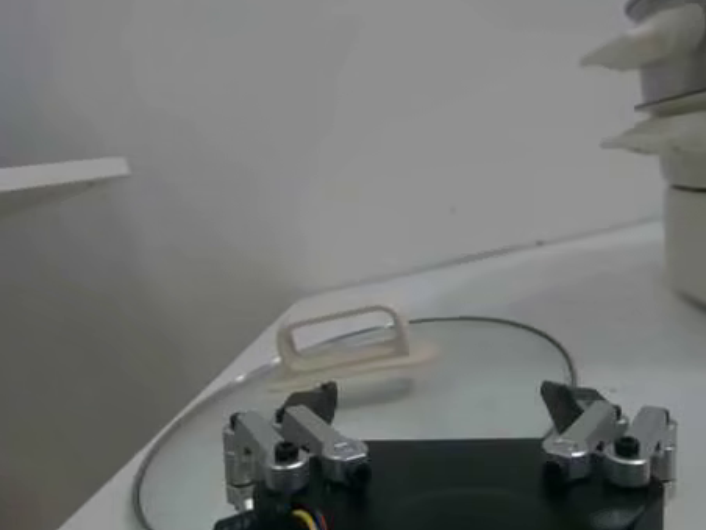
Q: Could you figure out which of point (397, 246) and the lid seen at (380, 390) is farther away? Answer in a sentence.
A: My answer is point (397, 246).
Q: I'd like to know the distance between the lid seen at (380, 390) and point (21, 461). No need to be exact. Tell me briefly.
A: Best guess: 84 cm.
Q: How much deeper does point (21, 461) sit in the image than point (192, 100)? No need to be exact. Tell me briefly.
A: Estimated 22 cm.
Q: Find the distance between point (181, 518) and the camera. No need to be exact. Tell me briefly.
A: Maybe 28 cm.
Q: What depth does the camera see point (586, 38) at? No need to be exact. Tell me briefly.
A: 60 cm or so.
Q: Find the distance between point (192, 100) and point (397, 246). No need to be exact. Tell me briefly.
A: Best guess: 33 cm.
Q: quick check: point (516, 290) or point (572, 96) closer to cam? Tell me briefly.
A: Point (516, 290), I think.
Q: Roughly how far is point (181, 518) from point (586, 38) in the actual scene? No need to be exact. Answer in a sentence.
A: It's about 64 cm.
